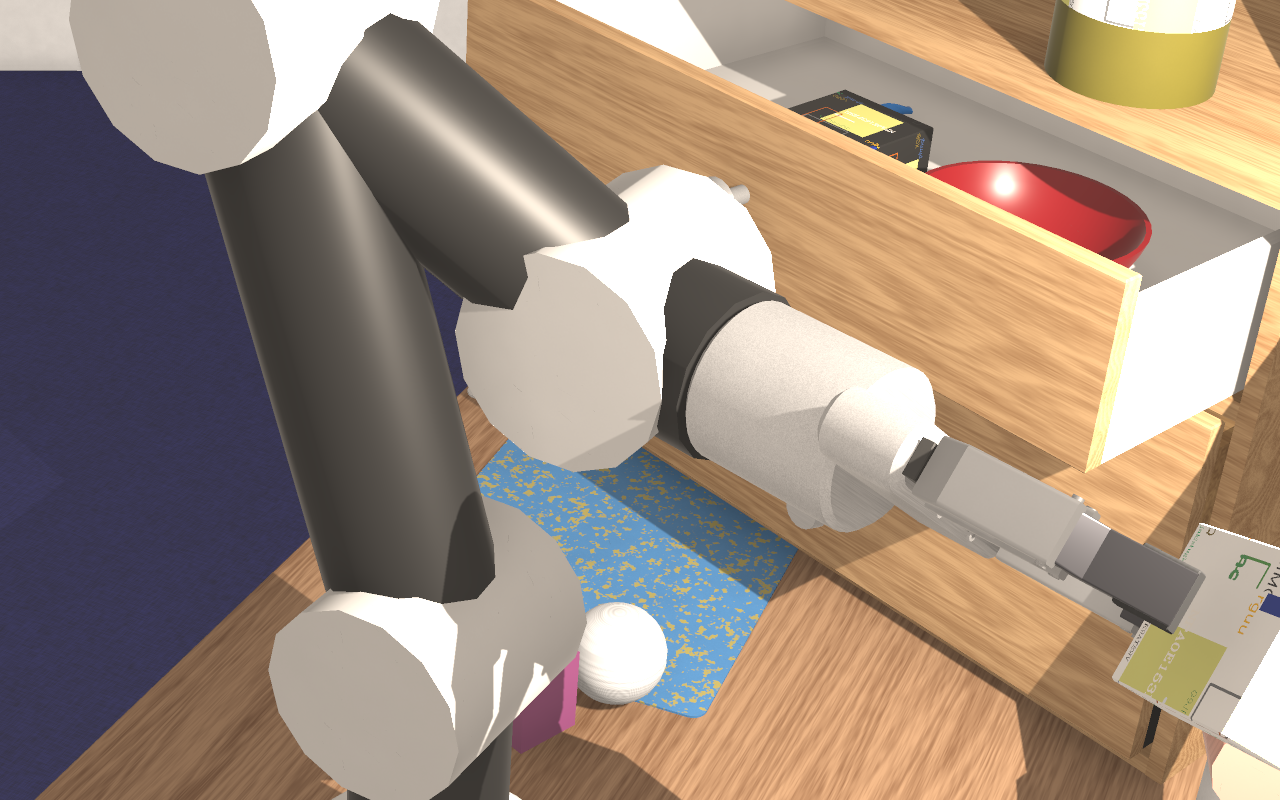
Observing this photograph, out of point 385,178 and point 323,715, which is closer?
point 385,178

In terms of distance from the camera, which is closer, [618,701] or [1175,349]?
[1175,349]

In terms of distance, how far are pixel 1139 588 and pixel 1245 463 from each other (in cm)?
35.2

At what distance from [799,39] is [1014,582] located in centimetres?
42.9

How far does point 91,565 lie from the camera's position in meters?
2.310

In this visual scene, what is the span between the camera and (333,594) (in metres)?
0.885

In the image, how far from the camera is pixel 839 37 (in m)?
1.388

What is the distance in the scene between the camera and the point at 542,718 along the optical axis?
1112 mm

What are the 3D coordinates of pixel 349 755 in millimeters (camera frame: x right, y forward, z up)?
(-127, 902, -156)

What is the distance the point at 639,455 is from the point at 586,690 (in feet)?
0.903

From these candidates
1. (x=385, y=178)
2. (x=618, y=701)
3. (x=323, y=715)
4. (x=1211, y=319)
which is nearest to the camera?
(x=385, y=178)

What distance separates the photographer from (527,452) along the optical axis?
0.880 m

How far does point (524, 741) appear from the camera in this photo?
1.110 meters

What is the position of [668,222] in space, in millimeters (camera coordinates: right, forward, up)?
(12, 869, 75)

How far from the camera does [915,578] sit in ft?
3.956

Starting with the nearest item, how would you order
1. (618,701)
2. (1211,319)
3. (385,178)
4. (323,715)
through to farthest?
1. (385,178)
2. (323,715)
3. (1211,319)
4. (618,701)

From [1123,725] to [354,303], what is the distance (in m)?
0.523

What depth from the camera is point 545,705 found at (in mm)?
1109

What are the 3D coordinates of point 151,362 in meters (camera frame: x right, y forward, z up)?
(-0.641, 2.700, 0.049)

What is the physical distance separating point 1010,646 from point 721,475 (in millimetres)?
235

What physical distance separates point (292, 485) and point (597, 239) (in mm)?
1689

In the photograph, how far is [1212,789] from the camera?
36.41 inches
